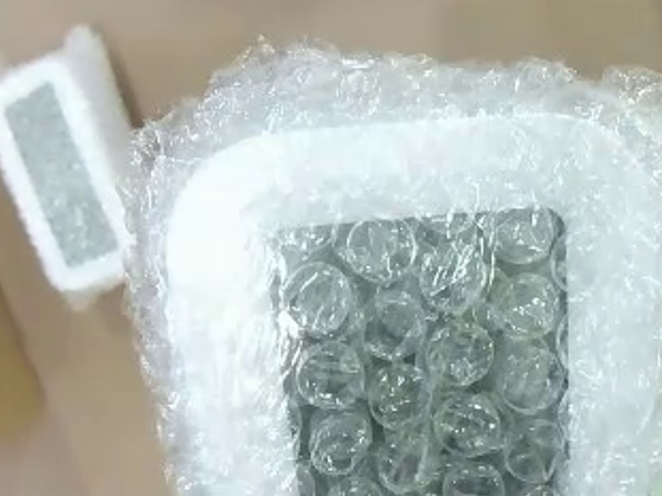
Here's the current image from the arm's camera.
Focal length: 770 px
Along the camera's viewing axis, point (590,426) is 100 millimetres out.
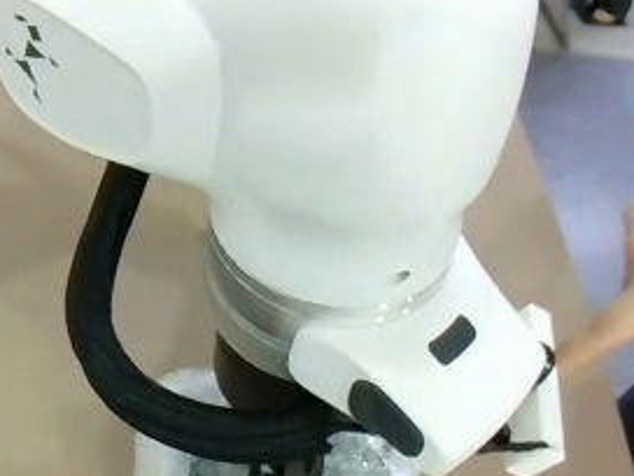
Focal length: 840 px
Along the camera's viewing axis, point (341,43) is 200 millimetres out.
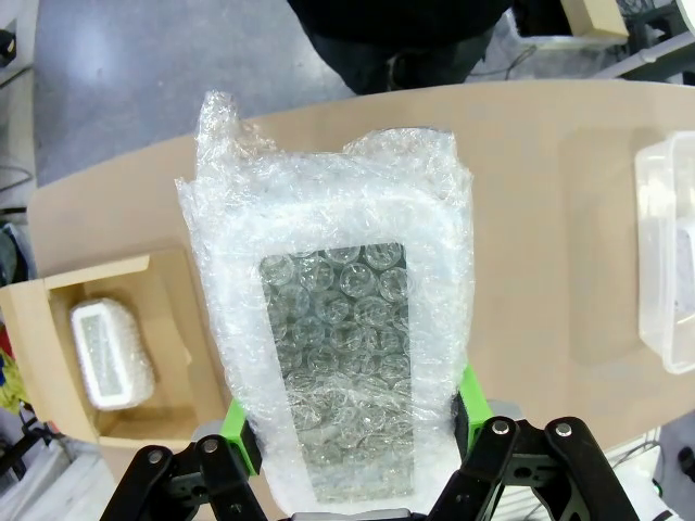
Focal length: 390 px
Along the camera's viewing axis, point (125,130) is 1297 millimetres out.
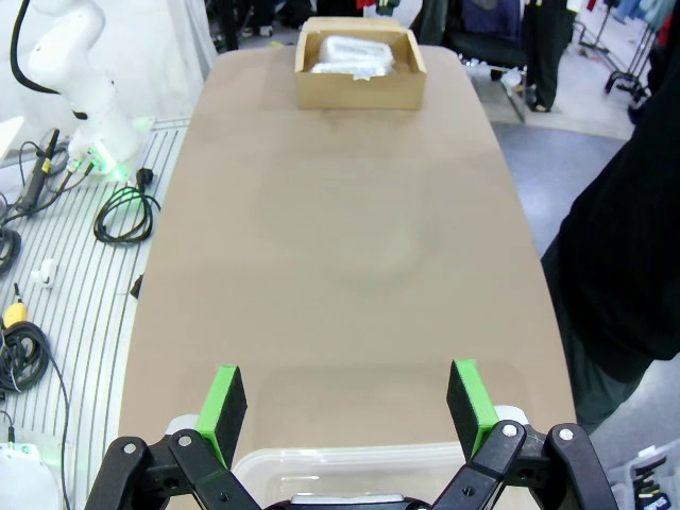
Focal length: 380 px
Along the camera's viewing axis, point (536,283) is 521 millimetres out.
